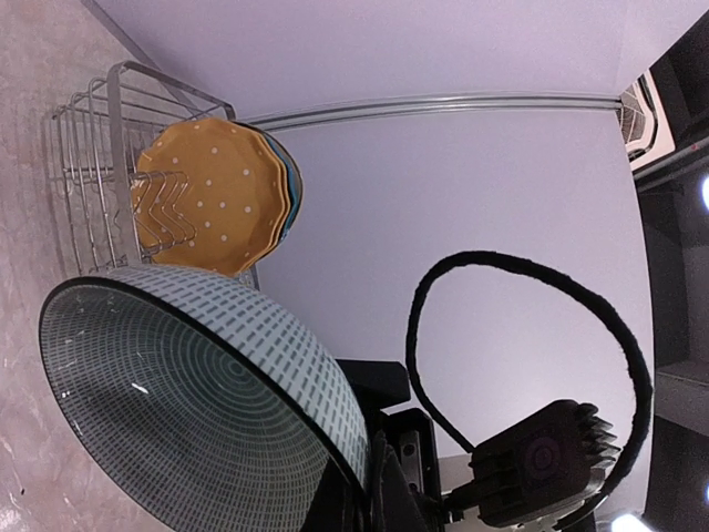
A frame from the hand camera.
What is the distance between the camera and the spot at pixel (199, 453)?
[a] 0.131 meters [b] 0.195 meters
[a] 0.131 meters
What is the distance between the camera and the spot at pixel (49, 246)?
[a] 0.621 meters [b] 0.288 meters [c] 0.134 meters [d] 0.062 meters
[b] 0.288 meters
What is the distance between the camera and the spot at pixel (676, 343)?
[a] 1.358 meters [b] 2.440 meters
[b] 2.440 meters
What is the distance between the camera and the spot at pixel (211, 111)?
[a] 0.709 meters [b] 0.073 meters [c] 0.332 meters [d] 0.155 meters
[a] 0.709 meters
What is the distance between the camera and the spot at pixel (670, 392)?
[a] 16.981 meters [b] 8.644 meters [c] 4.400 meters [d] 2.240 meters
[d] 2.240 meters
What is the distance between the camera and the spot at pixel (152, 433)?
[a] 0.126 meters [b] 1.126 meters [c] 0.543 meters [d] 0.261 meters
[a] 0.126 meters
